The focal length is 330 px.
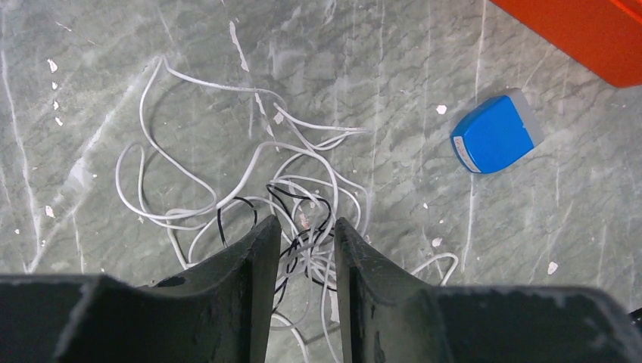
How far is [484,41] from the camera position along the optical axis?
229 millimetres

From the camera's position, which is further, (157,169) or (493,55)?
(493,55)

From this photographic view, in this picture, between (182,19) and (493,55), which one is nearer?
(182,19)

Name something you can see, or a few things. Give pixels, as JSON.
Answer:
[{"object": "cables", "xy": [298, 199]}]

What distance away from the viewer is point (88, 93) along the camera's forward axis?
18.5 centimetres

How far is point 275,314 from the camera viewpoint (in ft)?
0.718

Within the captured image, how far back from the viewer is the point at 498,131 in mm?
215

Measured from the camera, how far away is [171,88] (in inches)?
7.60

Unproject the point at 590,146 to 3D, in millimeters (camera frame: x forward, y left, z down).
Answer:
(255, -214, -29)

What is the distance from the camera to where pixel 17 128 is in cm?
18.0

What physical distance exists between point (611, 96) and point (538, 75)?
0.228ft

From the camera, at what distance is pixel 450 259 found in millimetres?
241

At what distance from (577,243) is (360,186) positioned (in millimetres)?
191

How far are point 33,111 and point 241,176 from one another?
0.390 feet

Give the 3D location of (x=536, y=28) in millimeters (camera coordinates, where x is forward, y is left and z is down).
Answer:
(231, -155, -111)

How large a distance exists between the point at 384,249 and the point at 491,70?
0.149 m

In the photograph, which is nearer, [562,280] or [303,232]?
[303,232]

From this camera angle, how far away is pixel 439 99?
227 mm
